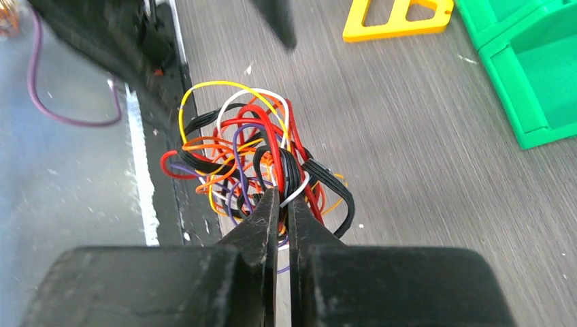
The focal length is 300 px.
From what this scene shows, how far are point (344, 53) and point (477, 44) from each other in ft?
0.52

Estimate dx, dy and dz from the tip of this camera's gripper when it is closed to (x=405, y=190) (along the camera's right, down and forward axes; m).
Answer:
(0.142, 0.014, 0.206)

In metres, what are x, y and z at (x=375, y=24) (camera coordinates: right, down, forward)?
(0.116, -0.189, 0.397)

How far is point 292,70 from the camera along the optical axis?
0.42 meters

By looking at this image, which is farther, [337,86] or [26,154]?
[26,154]

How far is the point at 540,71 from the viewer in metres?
0.33

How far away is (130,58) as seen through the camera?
149mm

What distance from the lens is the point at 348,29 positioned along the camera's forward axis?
39.1 centimetres

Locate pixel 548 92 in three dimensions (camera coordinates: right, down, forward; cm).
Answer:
(28.8, -8.0, 32.5)

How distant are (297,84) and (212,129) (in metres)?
0.14

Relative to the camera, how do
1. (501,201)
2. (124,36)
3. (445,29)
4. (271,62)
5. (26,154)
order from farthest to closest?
(26,154) → (271,62) → (445,29) → (501,201) → (124,36)

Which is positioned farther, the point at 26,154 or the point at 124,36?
the point at 26,154

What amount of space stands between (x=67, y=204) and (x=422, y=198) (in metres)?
0.57

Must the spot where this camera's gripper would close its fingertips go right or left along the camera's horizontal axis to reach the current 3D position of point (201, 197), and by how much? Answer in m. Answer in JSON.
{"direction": "left", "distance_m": 0.130}

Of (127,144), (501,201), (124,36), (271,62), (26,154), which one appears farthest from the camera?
(26,154)

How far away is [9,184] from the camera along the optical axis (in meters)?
0.56

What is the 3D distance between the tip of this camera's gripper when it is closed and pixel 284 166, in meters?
0.02

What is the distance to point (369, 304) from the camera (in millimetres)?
30

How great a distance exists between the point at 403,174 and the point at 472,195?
0.08 m

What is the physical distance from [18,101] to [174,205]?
45.1 cm

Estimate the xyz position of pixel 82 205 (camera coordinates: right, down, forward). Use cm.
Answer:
(-35.7, 7.0, 50.0)

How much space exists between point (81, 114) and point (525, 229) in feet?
2.28

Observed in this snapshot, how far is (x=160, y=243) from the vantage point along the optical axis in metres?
0.44

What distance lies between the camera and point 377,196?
0.36 meters

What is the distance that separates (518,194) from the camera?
321mm

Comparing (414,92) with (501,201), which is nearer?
(501,201)

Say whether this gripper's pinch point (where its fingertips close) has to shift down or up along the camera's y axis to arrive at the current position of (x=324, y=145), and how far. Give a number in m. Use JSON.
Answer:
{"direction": "up", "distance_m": 0.042}
